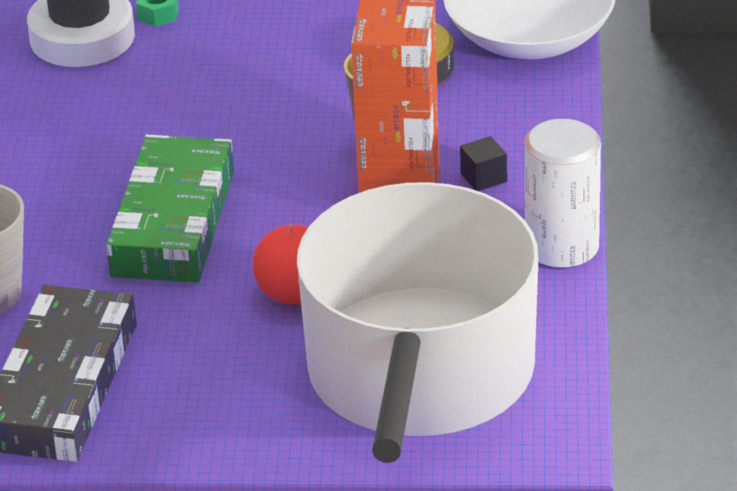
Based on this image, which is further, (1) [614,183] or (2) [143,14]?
(1) [614,183]

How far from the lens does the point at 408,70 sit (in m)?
2.461

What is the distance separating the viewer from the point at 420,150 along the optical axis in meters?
2.513

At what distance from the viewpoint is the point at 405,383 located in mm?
2189

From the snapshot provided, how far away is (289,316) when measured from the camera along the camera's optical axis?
8.070ft

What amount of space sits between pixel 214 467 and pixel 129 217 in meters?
0.308

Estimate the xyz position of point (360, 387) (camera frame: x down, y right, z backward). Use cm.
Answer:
(11.6, -0.7, -231.4)

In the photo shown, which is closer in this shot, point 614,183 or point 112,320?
point 112,320

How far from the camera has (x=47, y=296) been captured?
2438 millimetres

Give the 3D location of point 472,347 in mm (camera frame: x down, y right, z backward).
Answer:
(82, 84, -2281)

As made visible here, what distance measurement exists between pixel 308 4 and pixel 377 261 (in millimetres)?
482

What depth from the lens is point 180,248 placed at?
2481mm

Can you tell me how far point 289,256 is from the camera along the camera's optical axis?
7.972ft

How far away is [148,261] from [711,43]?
1945mm

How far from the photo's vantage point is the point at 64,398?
91.74 inches

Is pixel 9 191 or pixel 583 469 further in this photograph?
pixel 9 191

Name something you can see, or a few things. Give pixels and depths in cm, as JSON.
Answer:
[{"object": "pot", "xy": [415, 284], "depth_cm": 247.6}]

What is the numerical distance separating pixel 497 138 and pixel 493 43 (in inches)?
4.25
